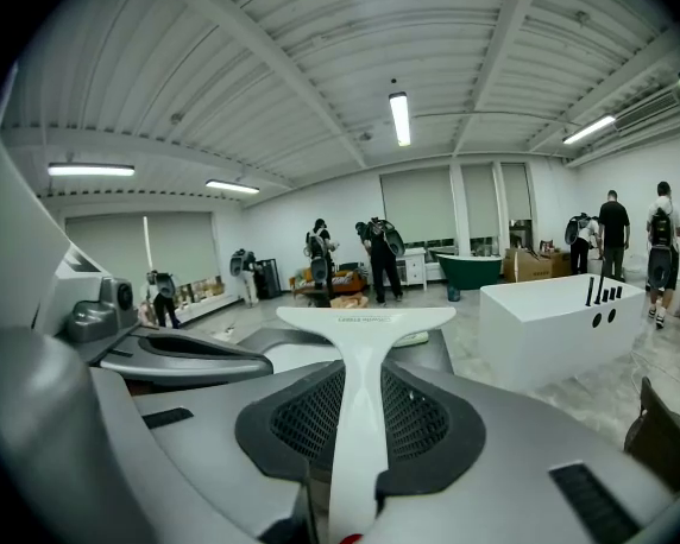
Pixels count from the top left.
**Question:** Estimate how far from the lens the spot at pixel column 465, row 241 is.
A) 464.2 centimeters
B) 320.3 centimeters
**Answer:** B)

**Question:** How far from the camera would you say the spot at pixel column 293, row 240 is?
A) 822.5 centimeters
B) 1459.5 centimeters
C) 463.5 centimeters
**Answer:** C)

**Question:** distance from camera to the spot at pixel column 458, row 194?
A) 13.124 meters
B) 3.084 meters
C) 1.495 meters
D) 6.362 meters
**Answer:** B)

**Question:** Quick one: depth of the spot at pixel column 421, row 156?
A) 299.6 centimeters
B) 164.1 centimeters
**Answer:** A)

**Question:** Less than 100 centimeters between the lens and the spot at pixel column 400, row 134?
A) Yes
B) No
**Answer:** B)

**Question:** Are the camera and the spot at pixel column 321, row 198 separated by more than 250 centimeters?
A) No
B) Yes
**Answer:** B)

